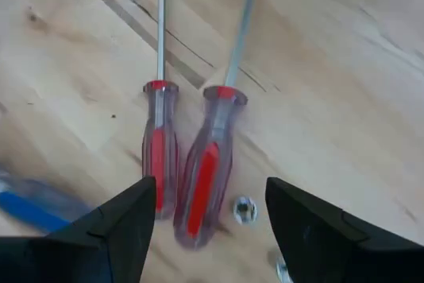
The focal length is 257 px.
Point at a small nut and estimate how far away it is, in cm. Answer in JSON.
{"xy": [244, 209], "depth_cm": 16.6}
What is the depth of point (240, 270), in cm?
17.7
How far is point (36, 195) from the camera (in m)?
0.169
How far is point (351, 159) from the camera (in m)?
0.182
